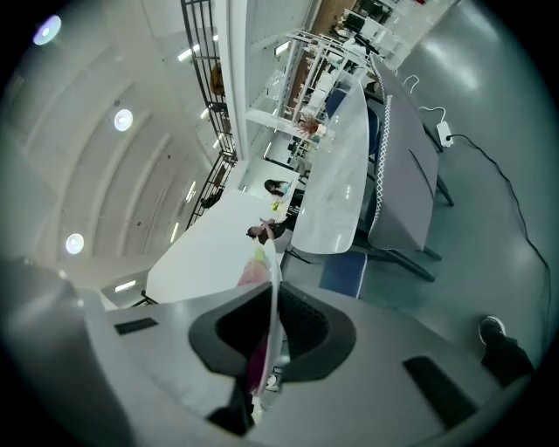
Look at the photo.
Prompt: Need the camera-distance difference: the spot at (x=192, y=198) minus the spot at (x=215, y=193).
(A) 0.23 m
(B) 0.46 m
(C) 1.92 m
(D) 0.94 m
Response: C

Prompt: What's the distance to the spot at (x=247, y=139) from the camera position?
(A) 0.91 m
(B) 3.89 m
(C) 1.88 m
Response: B

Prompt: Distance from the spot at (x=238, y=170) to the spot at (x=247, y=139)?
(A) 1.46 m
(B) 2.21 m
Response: A

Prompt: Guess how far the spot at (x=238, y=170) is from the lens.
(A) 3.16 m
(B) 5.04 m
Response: B

